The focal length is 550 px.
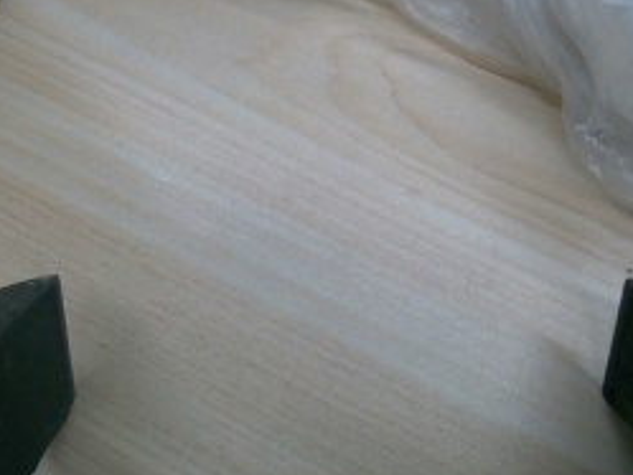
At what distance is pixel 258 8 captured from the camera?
5.76 inches

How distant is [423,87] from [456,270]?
0.049 meters

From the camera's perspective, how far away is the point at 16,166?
0.119 m

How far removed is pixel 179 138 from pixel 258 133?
0.059 ft

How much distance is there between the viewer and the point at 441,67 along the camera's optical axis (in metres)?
0.138

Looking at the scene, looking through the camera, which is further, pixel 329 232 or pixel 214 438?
pixel 329 232

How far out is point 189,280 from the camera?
108 mm

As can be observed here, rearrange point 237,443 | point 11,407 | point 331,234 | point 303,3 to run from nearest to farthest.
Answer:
point 11,407
point 237,443
point 331,234
point 303,3

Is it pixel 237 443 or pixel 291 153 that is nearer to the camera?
pixel 237 443

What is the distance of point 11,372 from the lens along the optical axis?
0.065m

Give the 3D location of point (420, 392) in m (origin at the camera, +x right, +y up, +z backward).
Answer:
(0.019, -0.028, -0.099)

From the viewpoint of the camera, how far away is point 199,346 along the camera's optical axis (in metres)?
0.101

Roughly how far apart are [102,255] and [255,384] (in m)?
0.041

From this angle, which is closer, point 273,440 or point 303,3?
point 273,440

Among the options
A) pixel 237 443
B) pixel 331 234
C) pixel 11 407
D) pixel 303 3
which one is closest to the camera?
pixel 11 407

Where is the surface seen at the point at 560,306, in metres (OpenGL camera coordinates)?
(0.047, -0.013, -0.109)

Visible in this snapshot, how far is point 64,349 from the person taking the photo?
81 mm

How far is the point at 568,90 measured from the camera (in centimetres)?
12.3

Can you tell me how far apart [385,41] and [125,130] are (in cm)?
6.8

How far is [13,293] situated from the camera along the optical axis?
73 mm

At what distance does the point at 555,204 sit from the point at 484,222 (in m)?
0.017

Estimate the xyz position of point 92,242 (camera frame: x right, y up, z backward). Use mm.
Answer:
(-46, -1, -111)

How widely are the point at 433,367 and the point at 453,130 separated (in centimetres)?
5.6
